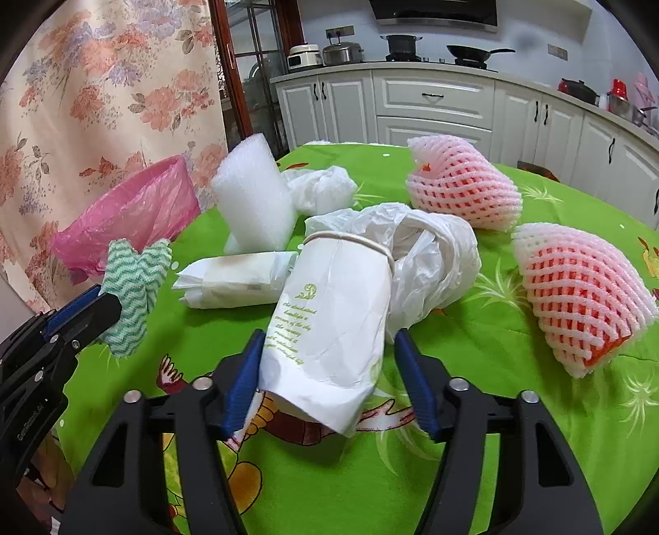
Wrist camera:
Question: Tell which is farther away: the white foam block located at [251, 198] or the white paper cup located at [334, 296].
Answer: The white foam block

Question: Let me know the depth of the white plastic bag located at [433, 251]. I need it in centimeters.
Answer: 11.9 cm

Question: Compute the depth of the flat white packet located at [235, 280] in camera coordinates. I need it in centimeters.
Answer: 16.2 cm

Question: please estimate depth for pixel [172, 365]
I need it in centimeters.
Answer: 14.9 cm

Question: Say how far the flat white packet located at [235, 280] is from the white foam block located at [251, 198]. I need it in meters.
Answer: 0.058 m

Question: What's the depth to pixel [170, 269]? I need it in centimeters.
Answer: 22.8 cm

